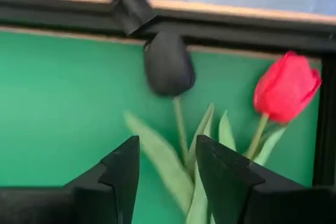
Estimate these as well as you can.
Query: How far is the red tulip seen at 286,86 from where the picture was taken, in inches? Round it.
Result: 5 inches from the camera.
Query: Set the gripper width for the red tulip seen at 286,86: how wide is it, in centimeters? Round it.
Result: About 5 centimeters.
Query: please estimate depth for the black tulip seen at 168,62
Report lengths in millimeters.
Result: Close to 142 millimeters.
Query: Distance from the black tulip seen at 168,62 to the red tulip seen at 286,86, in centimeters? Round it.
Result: The distance is about 8 centimeters.
